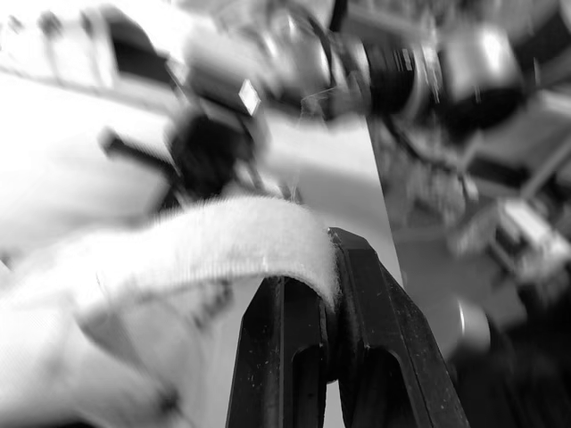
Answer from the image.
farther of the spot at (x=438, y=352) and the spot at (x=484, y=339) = spot at (x=484, y=339)
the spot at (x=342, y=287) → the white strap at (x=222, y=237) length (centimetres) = 2.4
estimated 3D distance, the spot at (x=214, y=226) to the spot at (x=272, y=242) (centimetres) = 1.1
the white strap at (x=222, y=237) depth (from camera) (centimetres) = 6.4
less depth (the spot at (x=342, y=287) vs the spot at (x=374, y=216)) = spot at (x=342, y=287)
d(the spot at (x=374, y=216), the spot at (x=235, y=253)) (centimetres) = 28.6
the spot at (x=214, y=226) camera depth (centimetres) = 6.5
